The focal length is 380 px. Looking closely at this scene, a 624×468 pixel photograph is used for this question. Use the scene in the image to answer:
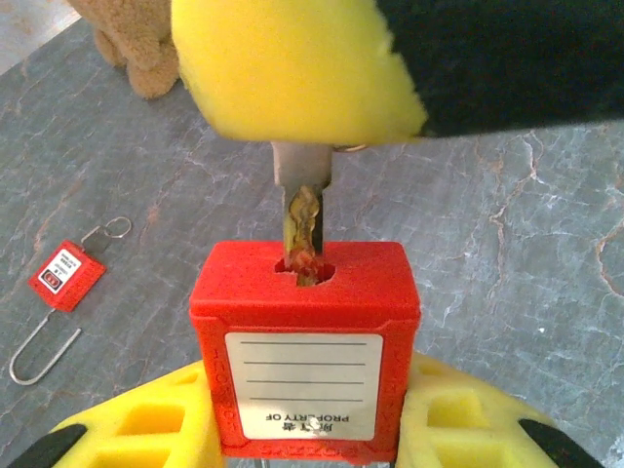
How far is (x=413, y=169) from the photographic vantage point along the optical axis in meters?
0.30

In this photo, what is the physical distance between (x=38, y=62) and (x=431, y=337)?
0.55 m

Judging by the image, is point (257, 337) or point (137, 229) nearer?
point (257, 337)

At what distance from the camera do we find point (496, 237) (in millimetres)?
268

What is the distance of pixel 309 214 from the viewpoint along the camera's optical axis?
0.07 metres

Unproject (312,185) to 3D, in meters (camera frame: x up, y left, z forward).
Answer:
(0.008, -0.001, 0.063)

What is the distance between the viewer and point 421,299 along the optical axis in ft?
0.85

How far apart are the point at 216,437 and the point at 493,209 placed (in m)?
0.27

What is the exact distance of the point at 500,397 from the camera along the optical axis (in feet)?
0.23

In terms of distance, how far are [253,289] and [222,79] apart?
3.4 centimetres

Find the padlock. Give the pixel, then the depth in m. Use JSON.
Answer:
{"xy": [304, 341], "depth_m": 0.064}

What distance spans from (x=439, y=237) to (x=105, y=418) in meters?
0.25

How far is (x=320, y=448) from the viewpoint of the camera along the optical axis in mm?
77

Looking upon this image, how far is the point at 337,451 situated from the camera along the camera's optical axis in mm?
77

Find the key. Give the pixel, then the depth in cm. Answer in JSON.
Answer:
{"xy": [304, 210], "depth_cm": 6.6}

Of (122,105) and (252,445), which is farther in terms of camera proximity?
(122,105)

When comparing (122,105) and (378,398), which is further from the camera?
(122,105)

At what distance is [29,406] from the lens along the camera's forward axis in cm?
27.9

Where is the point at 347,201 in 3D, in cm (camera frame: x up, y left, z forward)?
(2.7, -3.2, 30.4)
